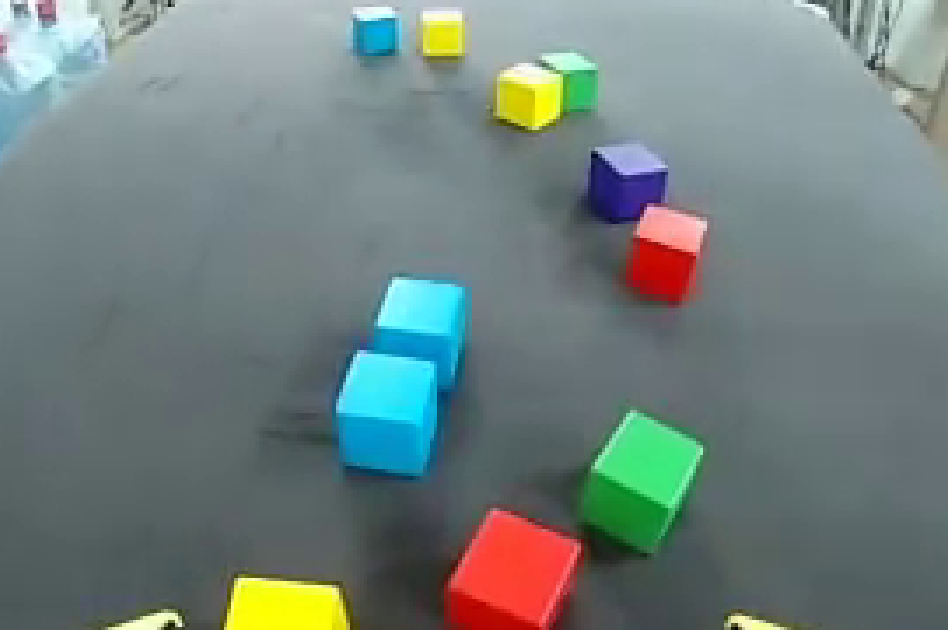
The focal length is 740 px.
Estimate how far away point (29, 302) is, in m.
0.333
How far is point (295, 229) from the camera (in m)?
0.374
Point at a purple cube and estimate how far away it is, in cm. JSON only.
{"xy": [620, 169], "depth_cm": 36.4}
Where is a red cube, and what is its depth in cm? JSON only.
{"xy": [512, 579], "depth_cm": 20.5}
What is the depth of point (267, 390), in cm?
29.3
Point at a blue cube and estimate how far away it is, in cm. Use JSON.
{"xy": [390, 397], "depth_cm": 25.3}
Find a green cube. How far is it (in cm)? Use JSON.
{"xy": [645, 467], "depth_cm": 23.2}
